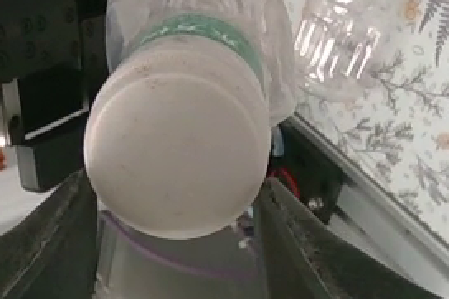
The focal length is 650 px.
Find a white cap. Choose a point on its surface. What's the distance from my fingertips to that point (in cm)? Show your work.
Where the fingertips would meet: at (177, 186), depth ≈ 14.9 cm
White cap: at (175, 151), depth ≈ 13.3 cm
Forward = object depth − fingertip depth = 13.3 − 14.9 = -1.6 cm
Right of the fingertips ≈ 0.0 cm
Down from the fingertips ≈ -0.9 cm
Straight-line distance = √(forward² + right² + down²) = √((-1.6)² + 0.0² + (-0.9)²) = 1.8 cm
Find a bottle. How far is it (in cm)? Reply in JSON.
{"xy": [198, 90], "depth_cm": 12.9}
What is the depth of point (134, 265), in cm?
94.9
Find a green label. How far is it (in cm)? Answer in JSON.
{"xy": [193, 23], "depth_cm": 16.8}
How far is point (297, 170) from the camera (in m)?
0.575
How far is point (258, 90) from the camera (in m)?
0.138
